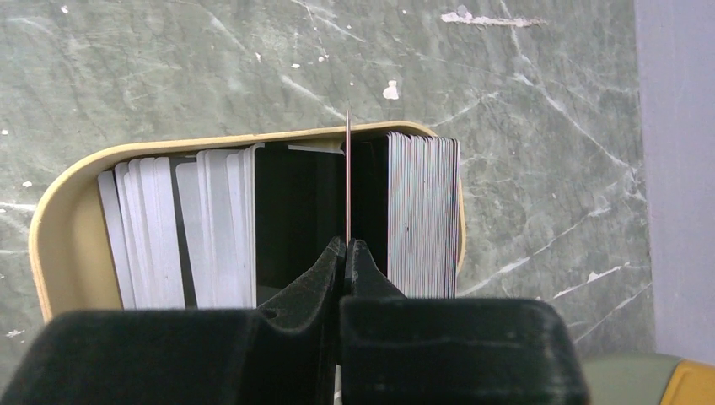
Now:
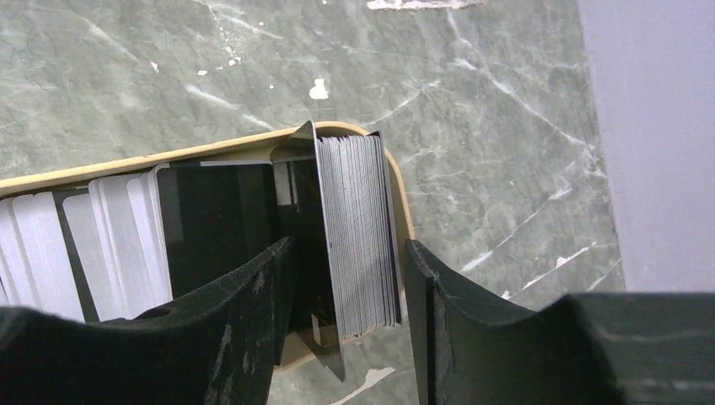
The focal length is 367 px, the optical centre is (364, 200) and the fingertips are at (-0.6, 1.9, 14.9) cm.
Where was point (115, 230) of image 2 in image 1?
[213, 197]
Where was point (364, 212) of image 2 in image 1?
[432, 207]
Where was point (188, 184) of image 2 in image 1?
[276, 164]
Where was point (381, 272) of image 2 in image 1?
[441, 257]
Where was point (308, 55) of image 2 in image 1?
[385, 58]
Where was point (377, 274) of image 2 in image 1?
[438, 258]
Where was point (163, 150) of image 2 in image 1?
[258, 131]
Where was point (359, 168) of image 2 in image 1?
[433, 168]
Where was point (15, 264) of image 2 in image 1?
[135, 216]
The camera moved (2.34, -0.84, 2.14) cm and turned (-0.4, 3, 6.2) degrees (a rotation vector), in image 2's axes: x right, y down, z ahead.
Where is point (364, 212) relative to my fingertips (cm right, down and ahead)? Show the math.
In image 1: (432, 207)
Lens distortion: small
Corrected for the turn = (432, 207) rotated by (0.4, -3, -6.2) degrees = (413, 198)
Parallax in x = 413 - 364 = 49 px
Pixels from centre = 413 - 364 = 49 px
Depth = (focal length * move right - pixels from centre * move ahead) / parallax = (367 * 2.34 - 49 * 2.14) / 49 = (858.78 - 104.86) / 49 = 753.92 / 49 = 15.4 cm
Right of the camera = (x - centre x) * depth / focal length = (364 - 364) * 15.4 / 367 = 0.0 cm
Down from the camera = (y - centre y) * depth / focal length = (212 - 200) * 15.4 / 367 = 0.5 cm
From the fingertips = (right, down, depth) - fingertips = (0.0, 0.5, 15.4) - (-0.6, 1.9, 14.9) = (0.6, -1.4, 0.5) cm
Between the fingers? maybe
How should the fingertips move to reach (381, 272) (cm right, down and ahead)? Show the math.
In image 1: (441, 257)
Lens distortion: small
Corrected for the turn = (441, 257) rotated by (0.4, -3, -6.2) degrees = (427, 246)
Parallax in x = 427 - 381 = 46 px
Pixels from centre = 427 - 364 = 63 px
Depth = (focal length * move right - pixels from centre * move ahead) / parallax = (367 * 2.34 - 63 * 2.14) / 46 = (858.78 - 134.82) / 46 = 723.96 / 46 = 15.7 cm
Right of the camera = (x - centre x) * depth / focal length = (381 - 364) * 15.7 / 367 = 0.7 cm
Down from the camera = (y - centre y) * depth / focal length = (272 - 200) * 15.7 / 367 = 3.1 cm
From the fingertips = (right, down, depth) - fingertips = (0.7, 3.1, 15.7) - (-0.6, 1.9, 14.9) = (1.3, 1.2, 0.8) cm
Between the fingers? maybe
